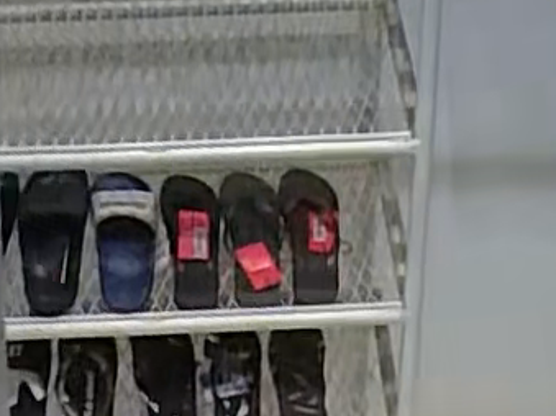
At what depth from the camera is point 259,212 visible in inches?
63.50

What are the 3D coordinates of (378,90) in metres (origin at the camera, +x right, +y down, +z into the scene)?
(0.157, -0.185, 1.565)

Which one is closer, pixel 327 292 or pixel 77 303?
pixel 77 303

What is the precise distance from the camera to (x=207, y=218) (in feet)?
5.185

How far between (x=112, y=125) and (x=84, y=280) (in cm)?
30.6

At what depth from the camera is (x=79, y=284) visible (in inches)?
59.26

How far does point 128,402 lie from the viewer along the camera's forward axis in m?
1.631

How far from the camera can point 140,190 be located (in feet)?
5.187

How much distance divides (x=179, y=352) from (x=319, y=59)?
561mm

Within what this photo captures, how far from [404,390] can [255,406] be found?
0.263 m

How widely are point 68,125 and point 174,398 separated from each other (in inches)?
20.37

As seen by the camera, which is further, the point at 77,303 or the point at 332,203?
the point at 332,203

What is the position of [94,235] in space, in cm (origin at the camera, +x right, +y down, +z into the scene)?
(-29.8, 4.4, 156.0)

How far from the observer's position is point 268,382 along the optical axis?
1.729 meters

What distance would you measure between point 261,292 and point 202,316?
0.336 feet

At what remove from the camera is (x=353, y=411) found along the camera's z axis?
5.573ft

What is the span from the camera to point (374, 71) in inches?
61.18

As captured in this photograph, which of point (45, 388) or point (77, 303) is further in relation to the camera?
point (45, 388)

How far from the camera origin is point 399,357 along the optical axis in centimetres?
164.1

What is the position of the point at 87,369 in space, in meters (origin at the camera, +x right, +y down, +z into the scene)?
(-0.326, 0.278, 1.643)

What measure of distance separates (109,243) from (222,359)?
29.3 cm
